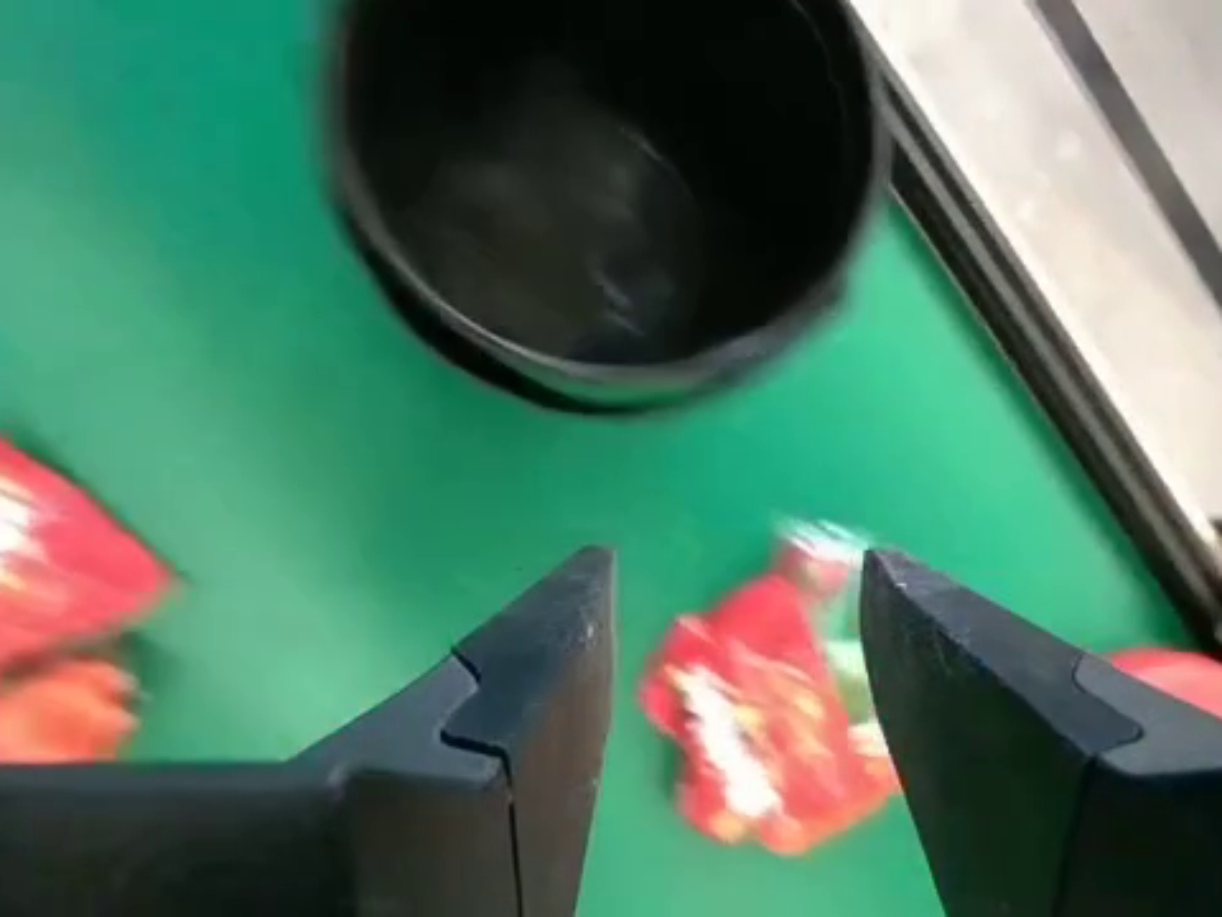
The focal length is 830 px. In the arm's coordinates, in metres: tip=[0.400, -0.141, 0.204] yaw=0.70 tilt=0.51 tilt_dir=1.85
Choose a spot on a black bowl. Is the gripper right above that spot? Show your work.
Black bowl: pixel (609, 154)
Spot straight below the gripper: (585, 557)
Gap right in the picture ≈ 0.005 m
Gap up in the picture ≈ 0.153 m
Picture right, in the arm's axes = (cos(yaw), sin(yaw)) = (cos(0.70), sin(0.70)) = (0.765, 0.644)
Picture up, in the arm's axes = (-sin(yaw), cos(yaw)) = (-0.644, 0.765)
Move = gap right * picture right + gap up * picture up = 0.005 * (0.765, 0.644) + 0.153 * (-0.644, 0.765) = (-0.095, 0.120) m
Goal = tip + move = (0.400, -0.141) + (-0.095, 0.120) = (0.305, -0.021) m
Distance to move = sqrt((-0.095)^2 + 0.120^2) = 0.153 m
Lined up (within 0.02 m)? 0.153 >= 0.02, so no
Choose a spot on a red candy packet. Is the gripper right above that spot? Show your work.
Red candy packet: pixel (19, 576)
Spot straight below the gripper: (585, 557)
Gap right in the picture ≈ -0.175 m
Gap up in the picture ≈ -0.006 m
Picture right, in the arm's axes = (cos(yaw), sin(yaw)) = (cos(0.70), sin(0.70)) = (0.765, 0.644)
Picture up, in the arm's axes = (-sin(yaw), cos(yaw)) = (-0.644, 0.765)
Move = gap right * picture right + gap up * picture up = -0.175 * (0.765, 0.644) + (-0.006) * (-0.644, 0.765) = (-0.130, -0.117) m
Goal = tip + move = (0.400, -0.141) + (-0.130, -0.117) = (0.270, -0.258) m
Distance to move = sqrt((-0.130)^2 + (-0.117)^2) = 0.175 m
Lined up (within 0.02 m)? 0.175 >= 0.02, so no
